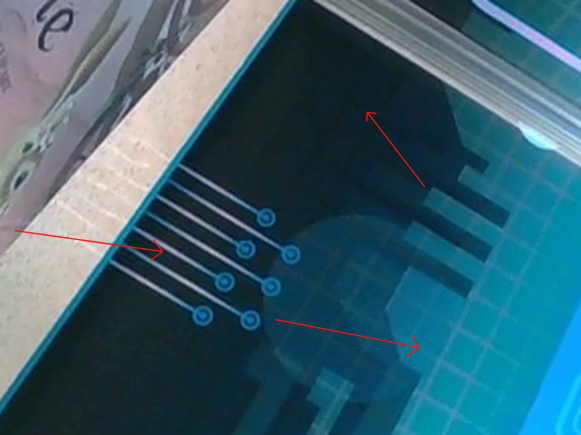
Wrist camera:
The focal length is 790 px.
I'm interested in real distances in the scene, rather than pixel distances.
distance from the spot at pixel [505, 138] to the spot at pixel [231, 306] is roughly 0.34 m
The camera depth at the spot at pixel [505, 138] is 0.82 m.
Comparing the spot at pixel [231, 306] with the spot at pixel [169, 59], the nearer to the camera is the spot at pixel [169, 59].
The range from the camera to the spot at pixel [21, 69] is 0.16 m.
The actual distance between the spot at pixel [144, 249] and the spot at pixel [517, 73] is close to 0.42 m.
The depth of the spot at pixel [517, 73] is 0.81 m.
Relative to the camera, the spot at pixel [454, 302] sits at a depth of 0.77 m.
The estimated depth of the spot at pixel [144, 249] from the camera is 0.75 m.
